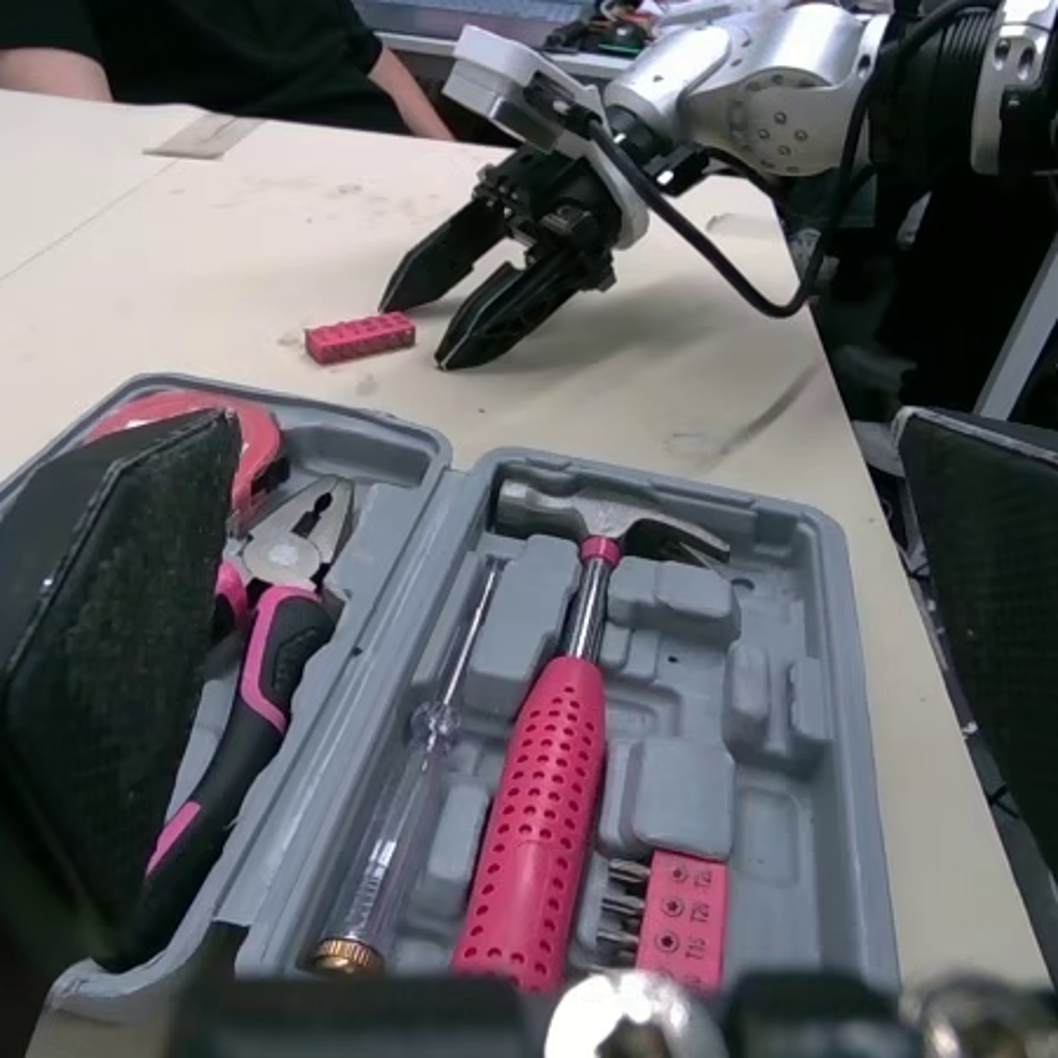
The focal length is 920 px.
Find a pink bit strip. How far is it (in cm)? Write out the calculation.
Position in the image: (676, 911)
Endpoints: (645, 913), (725, 926)
Apparent span = sqrt((725 - 645)^2 + (926 - 913)^2) = 81 px
Actual span ≈ 1.6 cm
Depth = focal length * actual span / apparent span = 920 * 1.6 / 81 = 18.2 cm
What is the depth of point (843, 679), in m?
0.232
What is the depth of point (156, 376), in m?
0.311
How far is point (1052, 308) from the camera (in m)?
0.978
